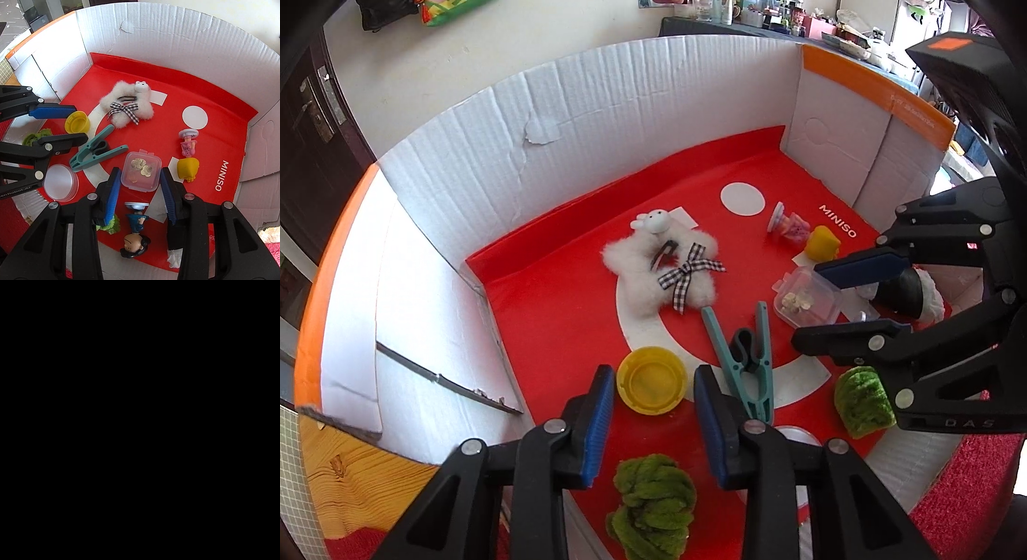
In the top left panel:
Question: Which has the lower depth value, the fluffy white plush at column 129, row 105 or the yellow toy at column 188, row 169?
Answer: The yellow toy is in front.

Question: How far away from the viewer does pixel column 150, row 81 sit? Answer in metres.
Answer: That's 0.169 metres.

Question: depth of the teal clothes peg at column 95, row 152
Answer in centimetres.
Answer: The camera is 12.3 centimetres from the teal clothes peg at column 95, row 152.

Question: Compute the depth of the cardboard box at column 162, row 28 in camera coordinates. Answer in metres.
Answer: Roughly 0.102 metres from the viewpoint.

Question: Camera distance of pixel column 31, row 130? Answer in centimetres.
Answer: About 13.8 centimetres.

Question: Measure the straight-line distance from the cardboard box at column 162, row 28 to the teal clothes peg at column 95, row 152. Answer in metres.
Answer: I get 0.147 metres.

